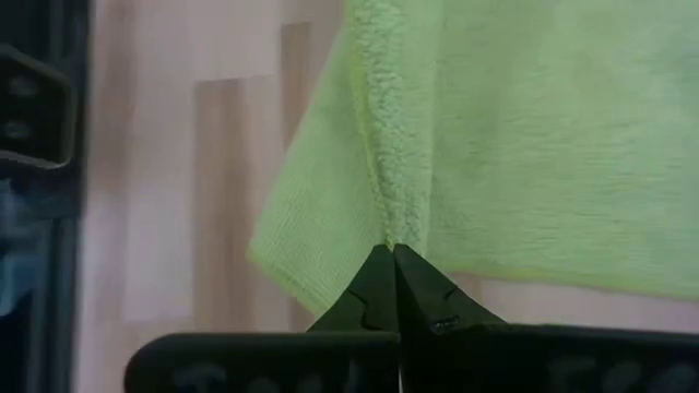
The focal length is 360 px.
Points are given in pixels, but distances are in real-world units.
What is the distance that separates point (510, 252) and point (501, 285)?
0.014 meters

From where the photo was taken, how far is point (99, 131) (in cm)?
16.6

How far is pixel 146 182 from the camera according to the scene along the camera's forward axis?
161 millimetres

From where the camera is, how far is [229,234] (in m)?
0.155

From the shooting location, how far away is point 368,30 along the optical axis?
0.483 ft

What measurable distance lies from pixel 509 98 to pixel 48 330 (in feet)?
0.738

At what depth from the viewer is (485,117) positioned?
0.153 meters

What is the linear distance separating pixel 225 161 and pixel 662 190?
18.7cm

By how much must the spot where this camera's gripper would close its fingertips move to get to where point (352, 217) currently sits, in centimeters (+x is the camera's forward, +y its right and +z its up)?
(3.7, -1.0, 1.0)

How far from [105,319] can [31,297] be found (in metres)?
0.036

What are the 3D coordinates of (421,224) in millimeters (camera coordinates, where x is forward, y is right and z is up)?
(146, 29, -11)

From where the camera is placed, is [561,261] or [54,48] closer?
[561,261]

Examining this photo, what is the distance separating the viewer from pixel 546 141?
0.492 feet

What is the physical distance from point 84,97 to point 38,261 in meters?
0.078

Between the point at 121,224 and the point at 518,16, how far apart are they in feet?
0.665

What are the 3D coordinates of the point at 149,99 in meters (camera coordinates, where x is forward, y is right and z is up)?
(0.167, -0.096, 0.047)

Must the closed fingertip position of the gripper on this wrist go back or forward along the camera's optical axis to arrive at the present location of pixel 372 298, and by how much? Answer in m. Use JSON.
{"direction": "back", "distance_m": 0.039}

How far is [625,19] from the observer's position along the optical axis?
6.14 inches

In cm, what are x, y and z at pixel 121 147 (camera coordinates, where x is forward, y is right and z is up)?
(16.4, -10.7, 2.4)

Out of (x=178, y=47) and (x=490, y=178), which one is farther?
(x=178, y=47)

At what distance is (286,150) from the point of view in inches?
6.26

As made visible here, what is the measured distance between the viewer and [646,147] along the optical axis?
14.7 cm

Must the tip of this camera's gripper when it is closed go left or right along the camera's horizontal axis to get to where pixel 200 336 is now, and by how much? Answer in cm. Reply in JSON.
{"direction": "left", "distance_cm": 2.5}

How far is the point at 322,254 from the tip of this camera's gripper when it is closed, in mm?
44
